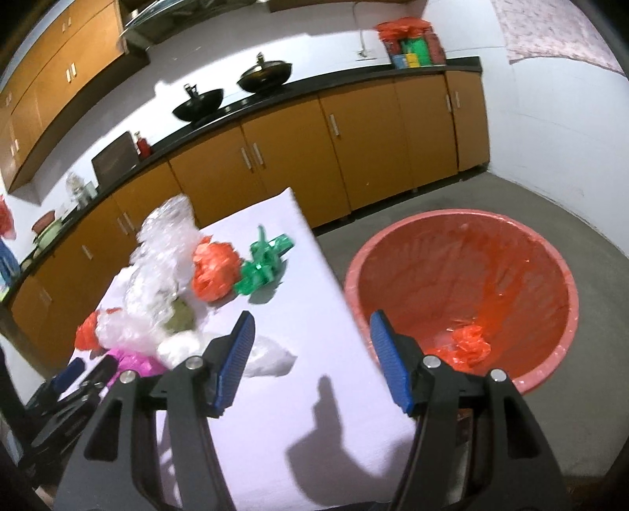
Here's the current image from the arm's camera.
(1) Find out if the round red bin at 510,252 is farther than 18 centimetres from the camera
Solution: Yes
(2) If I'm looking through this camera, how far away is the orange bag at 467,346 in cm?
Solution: Roughly 30.6 centimetres
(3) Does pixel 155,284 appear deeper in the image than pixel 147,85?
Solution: No
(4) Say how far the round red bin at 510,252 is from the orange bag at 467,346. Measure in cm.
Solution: Roughly 16.0 centimetres
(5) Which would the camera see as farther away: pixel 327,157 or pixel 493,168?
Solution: Pixel 493,168
